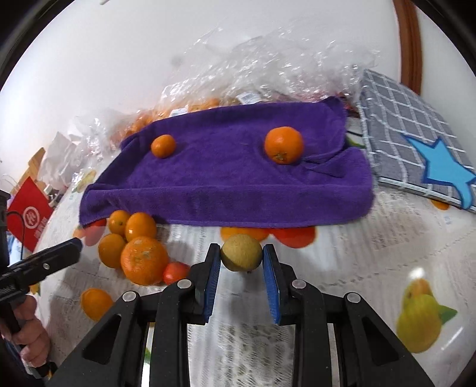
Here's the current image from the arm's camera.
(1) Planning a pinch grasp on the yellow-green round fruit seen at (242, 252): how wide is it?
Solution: about 1.0 inches
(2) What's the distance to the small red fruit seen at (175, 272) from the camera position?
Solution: about 4.7 inches
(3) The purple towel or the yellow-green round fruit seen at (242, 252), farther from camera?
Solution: the purple towel
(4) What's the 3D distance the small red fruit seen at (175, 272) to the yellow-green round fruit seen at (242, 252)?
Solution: about 2.1 inches
